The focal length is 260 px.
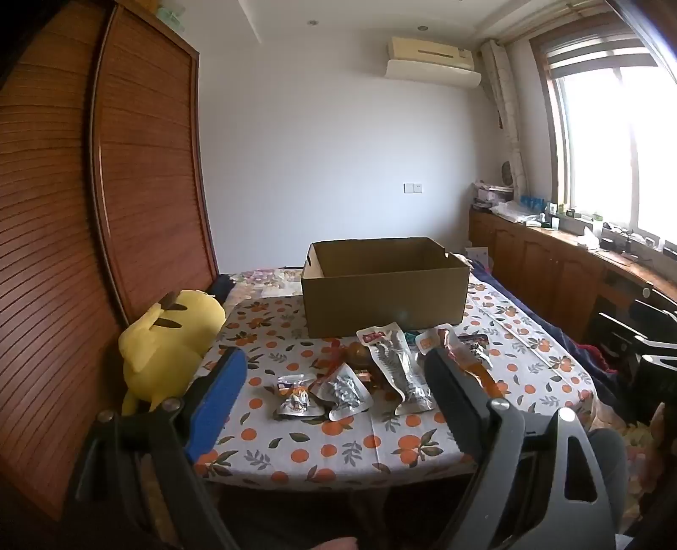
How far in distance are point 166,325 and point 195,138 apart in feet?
3.181

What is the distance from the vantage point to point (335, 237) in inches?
88.97

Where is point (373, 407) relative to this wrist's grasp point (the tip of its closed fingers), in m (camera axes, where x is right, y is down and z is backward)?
(0.050, 0.134, -0.186)

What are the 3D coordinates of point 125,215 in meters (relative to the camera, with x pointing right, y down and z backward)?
(-0.662, -0.203, -0.597)

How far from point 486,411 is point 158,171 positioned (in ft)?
3.664

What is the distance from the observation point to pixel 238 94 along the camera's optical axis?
5.599ft

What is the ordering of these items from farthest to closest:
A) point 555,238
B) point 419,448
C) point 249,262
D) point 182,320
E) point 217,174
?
point 249,262
point 217,174
point 555,238
point 182,320
point 419,448

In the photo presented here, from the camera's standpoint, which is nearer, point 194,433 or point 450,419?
point 194,433

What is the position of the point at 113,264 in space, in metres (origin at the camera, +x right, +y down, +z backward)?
(-0.645, -0.047, -0.545)

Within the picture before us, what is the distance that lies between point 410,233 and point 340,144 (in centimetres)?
100.0

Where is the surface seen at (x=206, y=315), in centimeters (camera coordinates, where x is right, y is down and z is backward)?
(-36.8, 9.8, -66.8)

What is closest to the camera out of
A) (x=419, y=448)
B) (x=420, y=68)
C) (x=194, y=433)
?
(x=194, y=433)

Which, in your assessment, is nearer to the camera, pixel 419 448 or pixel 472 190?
pixel 419 448

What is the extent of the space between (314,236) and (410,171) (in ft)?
3.350

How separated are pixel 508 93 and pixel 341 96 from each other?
1.474m

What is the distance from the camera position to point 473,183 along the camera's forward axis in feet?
6.860

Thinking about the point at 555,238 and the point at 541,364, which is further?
the point at 555,238

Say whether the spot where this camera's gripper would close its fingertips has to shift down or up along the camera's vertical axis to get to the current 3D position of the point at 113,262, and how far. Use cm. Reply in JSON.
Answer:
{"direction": "up", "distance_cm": 8.8}

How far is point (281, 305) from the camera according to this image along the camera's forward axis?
608 millimetres

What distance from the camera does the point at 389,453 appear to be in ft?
0.801

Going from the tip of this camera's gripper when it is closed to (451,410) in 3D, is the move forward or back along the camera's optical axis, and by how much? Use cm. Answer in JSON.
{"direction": "back", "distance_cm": 4.9}

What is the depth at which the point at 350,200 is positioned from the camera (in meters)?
2.143

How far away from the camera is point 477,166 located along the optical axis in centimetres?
203.2

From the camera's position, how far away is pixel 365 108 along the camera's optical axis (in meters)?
1.833

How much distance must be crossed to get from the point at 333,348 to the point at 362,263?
29.4cm

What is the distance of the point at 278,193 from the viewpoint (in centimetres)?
208.6

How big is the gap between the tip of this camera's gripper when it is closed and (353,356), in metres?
0.261
